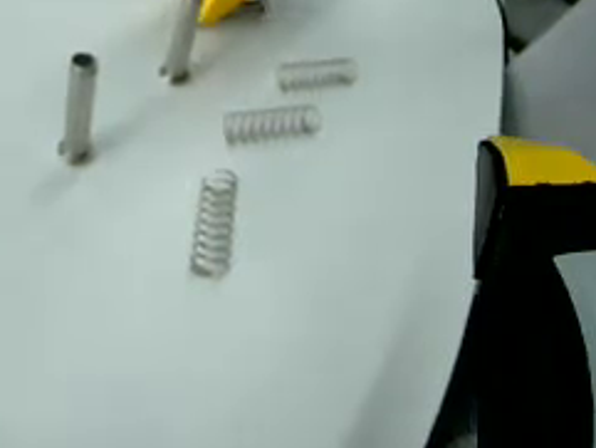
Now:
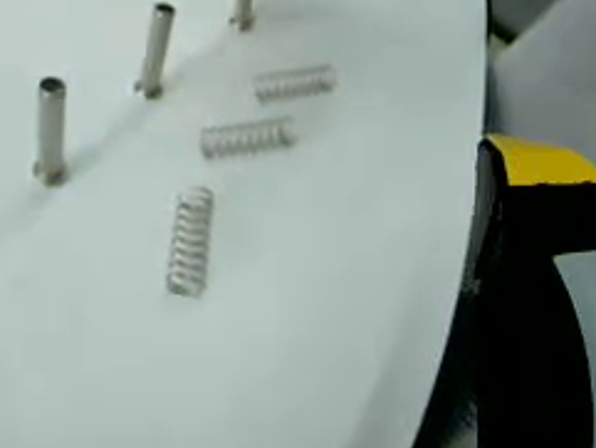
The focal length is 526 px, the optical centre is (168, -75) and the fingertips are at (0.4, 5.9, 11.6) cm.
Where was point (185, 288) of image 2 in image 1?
[208, 269]
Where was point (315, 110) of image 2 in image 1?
[335, 100]
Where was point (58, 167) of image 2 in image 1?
[84, 146]
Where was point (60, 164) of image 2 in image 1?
[87, 144]
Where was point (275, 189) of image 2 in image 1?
[297, 175]
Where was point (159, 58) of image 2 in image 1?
[186, 43]
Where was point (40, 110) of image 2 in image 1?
[70, 86]
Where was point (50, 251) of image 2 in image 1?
[74, 230]
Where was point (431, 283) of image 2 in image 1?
[440, 279]
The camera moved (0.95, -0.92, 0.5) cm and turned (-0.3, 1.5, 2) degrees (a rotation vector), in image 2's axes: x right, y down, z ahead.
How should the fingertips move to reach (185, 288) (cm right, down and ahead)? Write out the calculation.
Match in image 1: (208, 269)
Lens distortion: too large to triangulate
Depth ≈ 18.2 cm
Right of the camera ≈ 0.7 cm
Down from the camera ≈ 15.2 cm
Offset = (right, down, depth) - fingertips = (0.7, 15.2, 18.2) - (0.4, 5.9, 11.6) = (0.3, 9.3, 6.6) cm
Would the fingertips close on that exact spot? no
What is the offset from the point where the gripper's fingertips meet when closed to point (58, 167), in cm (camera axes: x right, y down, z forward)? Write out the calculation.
Match in image 1: (84, 146)
Lens distortion: too large to triangulate
Depth ≈ 22.0 cm
Right of the camera ≈ -5.1 cm
Down from the camera ≈ 11.1 cm
Offset = (right, down, depth) - fingertips = (-5.1, 11.1, 22.0) - (0.4, 5.9, 11.6) = (-5.5, 5.2, 10.4) cm
Would the fingertips close on that exact spot? no
